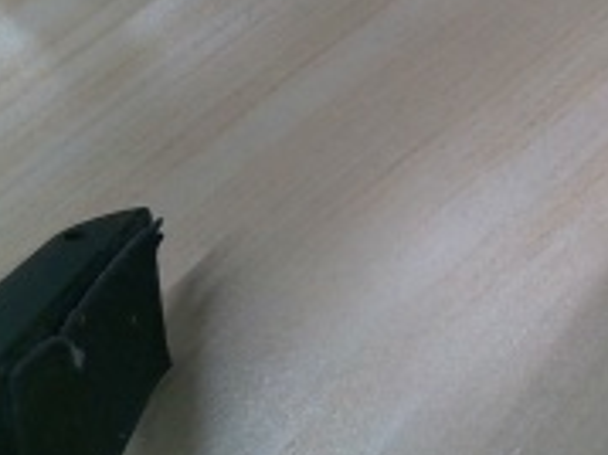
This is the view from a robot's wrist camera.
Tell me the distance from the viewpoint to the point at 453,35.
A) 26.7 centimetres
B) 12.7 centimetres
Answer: B
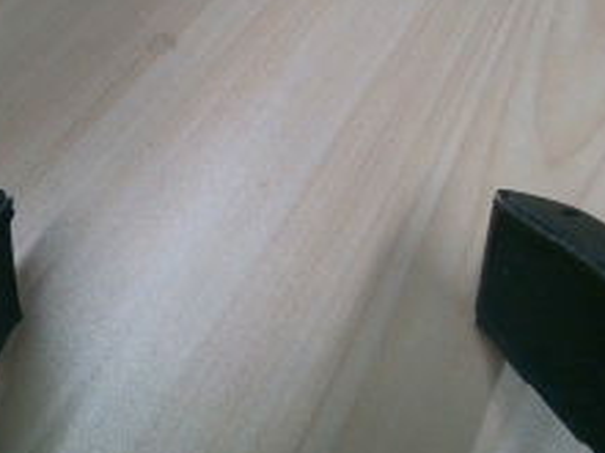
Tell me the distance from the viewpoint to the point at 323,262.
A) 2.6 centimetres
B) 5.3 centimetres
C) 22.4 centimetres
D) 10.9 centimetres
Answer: D
